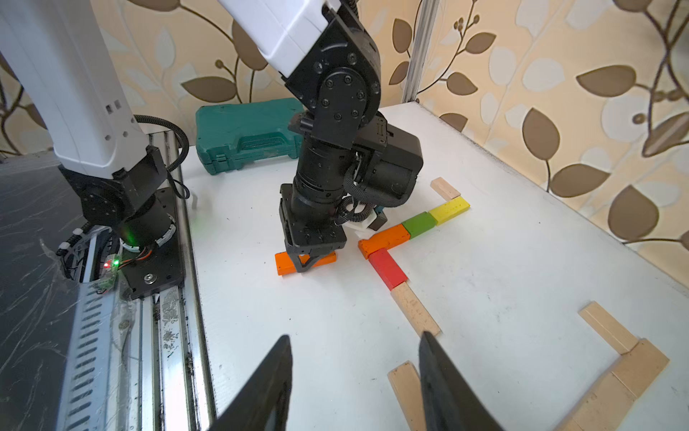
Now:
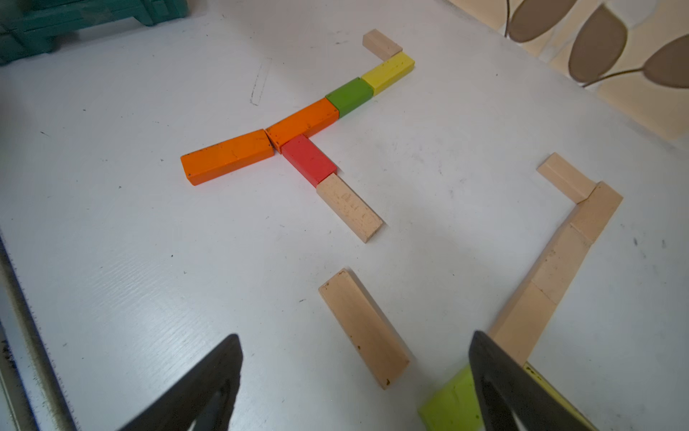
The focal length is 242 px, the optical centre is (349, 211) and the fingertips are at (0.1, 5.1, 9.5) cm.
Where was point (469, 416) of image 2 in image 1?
out of view
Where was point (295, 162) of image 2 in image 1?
[377, 268]
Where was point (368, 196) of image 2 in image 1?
[429, 305]
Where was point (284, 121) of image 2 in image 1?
[372, 237]
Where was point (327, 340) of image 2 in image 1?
[390, 418]
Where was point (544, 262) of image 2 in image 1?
[585, 403]
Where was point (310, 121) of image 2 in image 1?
[390, 239]
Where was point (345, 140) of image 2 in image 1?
[413, 256]
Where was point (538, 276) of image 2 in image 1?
[580, 415]
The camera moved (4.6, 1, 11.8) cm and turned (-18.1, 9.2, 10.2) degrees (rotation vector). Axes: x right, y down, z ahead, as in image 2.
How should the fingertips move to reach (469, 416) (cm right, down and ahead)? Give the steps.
In image 1: out of view, so can't triangulate
Depth by eye: about 18.3 cm
Right of the camera: about 9.1 cm
Down from the camera: about 14.5 cm
Offset = (right, down, depth) - fingertips = (9.1, 14.5, 18.3) - (0.1, 5.1, 9.5) = (9.0, 9.4, 8.8) cm
Between the fingers? no
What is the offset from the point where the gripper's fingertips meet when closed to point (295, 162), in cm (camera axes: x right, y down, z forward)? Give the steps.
In image 1: (377, 268)
Lens distortion: small
Corrected for the turn = (377, 268) rotated by (18.1, -9.2, -10.2) degrees = (340, 188)
Parallax in x = 340 - 295 = 45 px
Pixels from centre = 340 - 349 = -9 px
Depth = (focal length * move right - pixels from centre * move ahead) / parallax = (242 * 4.6 - (-9) * 11.8) / 45 = (1113.2 - (-106.2)) / 45 = 1219.4 / 45 = 27.1 cm
Right of the camera: about -6.0 cm
Down from the camera: about -5.1 cm
Offset = (right, down, depth) - fingertips = (-6.0, -5.1, 27.1) - (0.1, 5.1, 9.5) = (-6.1, -10.2, 17.6) cm
Between the fingers? no
